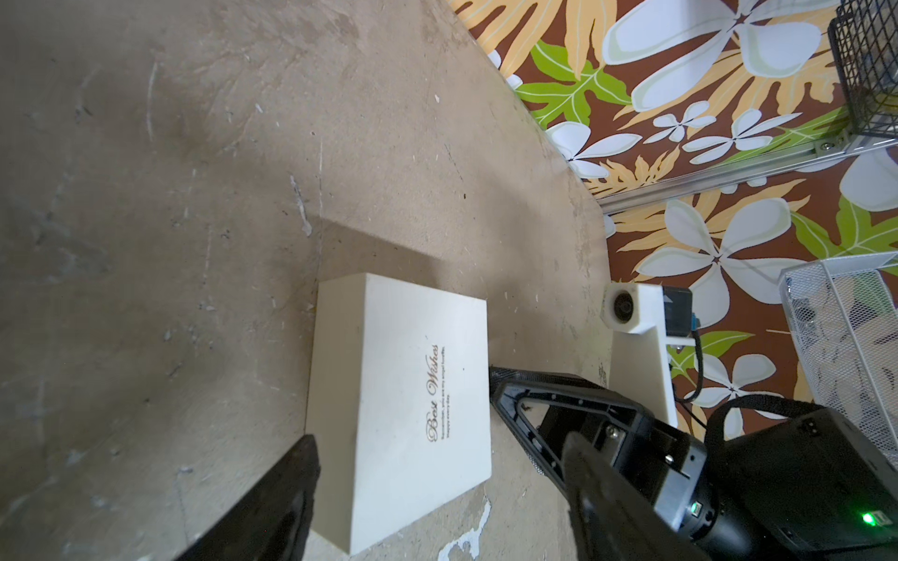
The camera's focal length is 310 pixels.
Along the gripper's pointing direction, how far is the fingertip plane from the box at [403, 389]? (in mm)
35

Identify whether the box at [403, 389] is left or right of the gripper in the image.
left

